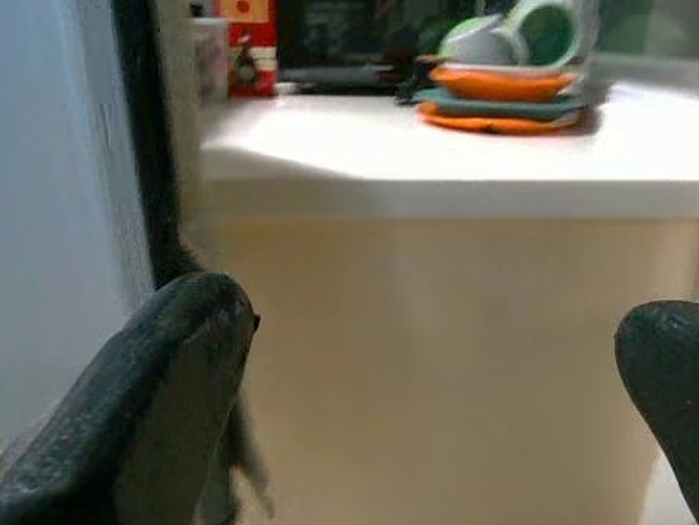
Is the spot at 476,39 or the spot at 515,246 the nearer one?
spot at 515,246

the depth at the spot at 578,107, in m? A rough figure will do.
0.77

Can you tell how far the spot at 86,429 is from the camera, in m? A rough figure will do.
0.06

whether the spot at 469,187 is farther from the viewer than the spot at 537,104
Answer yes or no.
No.

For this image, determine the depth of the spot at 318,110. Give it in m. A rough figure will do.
0.82

